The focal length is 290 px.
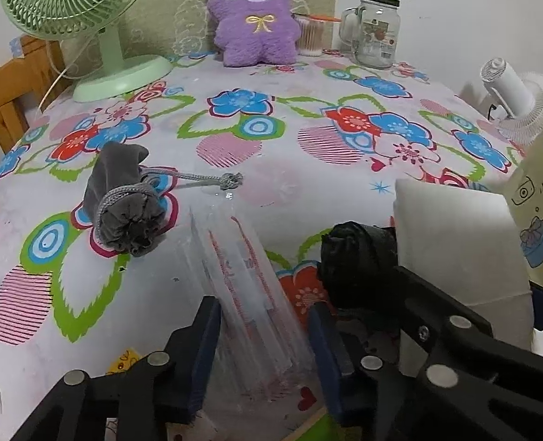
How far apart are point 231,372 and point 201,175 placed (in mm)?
140

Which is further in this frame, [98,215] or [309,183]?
[309,183]

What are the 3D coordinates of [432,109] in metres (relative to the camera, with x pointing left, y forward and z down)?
(-0.220, 0.327, -0.153)

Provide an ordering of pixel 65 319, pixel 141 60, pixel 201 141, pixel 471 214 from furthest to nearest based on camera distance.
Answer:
pixel 141 60
pixel 201 141
pixel 65 319
pixel 471 214

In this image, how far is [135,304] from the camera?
5.24 inches

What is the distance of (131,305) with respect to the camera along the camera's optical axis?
0.133 meters

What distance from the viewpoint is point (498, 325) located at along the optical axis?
83 mm

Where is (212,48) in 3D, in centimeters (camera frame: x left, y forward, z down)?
(11.3, 48.8, -34.2)

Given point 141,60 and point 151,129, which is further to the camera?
point 141,60

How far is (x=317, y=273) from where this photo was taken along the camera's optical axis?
0.489ft

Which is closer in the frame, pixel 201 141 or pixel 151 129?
pixel 201 141

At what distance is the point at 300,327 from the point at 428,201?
0.263 feet

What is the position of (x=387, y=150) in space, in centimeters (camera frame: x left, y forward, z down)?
(-10.4, 23.8, -6.4)

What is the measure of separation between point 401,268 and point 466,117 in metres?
0.372

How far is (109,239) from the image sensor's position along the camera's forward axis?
0.138 metres

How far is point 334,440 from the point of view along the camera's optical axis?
0.072 metres

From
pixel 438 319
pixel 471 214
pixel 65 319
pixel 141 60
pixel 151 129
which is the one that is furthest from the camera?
pixel 141 60

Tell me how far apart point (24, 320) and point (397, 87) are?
0.503 m

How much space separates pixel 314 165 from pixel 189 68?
0.325 metres

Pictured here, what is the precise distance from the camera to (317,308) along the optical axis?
0.357ft

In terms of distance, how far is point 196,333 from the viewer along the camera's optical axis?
0.292 ft

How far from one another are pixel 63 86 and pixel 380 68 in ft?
1.996

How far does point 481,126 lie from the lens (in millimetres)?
319
